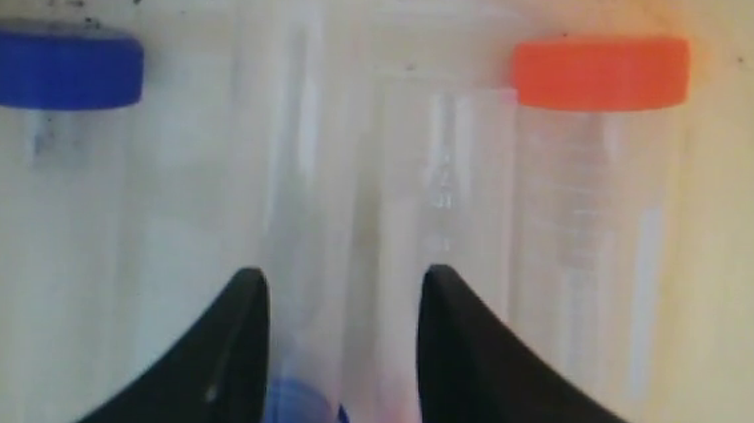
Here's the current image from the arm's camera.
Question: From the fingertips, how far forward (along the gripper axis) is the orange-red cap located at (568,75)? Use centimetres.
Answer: The orange-red cap located at (568,75) is 3.0 cm ahead.

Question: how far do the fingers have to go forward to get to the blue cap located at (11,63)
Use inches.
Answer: I'd say 0.9 in.

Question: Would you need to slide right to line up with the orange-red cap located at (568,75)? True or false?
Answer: true

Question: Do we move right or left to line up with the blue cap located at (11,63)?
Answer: Left, judging by the image.

